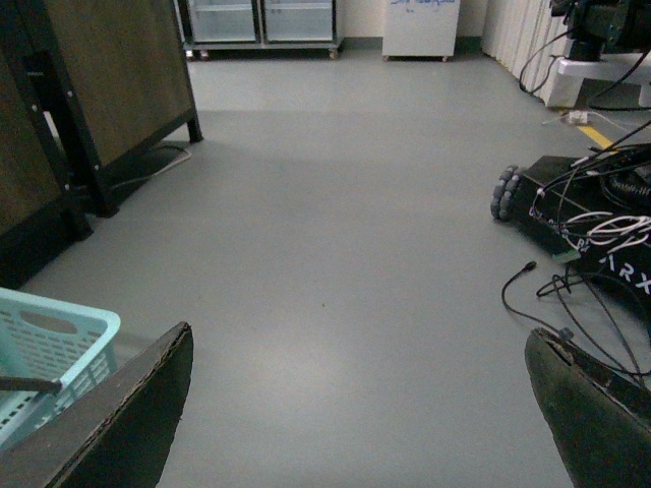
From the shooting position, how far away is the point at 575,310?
0.83 meters

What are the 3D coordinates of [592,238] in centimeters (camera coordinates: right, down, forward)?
(53.9, -2.1, 81.2)

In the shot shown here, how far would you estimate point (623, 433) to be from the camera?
0.07 m

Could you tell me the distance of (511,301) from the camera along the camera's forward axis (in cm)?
86.5

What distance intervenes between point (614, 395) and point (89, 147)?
1301mm

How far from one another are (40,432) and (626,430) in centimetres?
9.8

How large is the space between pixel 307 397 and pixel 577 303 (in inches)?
23.61

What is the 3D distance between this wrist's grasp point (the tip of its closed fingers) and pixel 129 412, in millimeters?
52

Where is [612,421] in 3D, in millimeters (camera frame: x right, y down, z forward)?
(52, 31, 72)

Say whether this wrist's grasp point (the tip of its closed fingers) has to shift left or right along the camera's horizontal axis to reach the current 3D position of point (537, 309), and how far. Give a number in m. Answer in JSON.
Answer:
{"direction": "right", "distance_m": 0.433}

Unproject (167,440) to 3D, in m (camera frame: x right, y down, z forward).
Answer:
(-0.034, 0.041, 0.086)

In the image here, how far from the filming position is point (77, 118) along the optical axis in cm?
107.1

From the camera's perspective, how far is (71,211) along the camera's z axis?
1.08 meters

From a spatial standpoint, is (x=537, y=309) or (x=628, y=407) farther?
(x=537, y=309)

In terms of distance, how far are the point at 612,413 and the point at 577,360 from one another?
1.3 centimetres

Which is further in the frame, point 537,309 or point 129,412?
point 537,309

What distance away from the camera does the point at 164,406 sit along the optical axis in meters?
0.08

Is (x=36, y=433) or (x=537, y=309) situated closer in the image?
(x=36, y=433)

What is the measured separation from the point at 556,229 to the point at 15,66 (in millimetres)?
1275

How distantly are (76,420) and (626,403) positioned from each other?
0.10m

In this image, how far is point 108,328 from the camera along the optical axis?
21.45 inches

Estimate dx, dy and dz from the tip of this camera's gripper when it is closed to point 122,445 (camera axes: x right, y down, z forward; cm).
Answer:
(-4.4, 1.2, -3.0)

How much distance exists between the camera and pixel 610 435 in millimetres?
73

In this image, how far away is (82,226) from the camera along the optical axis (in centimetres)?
112.4
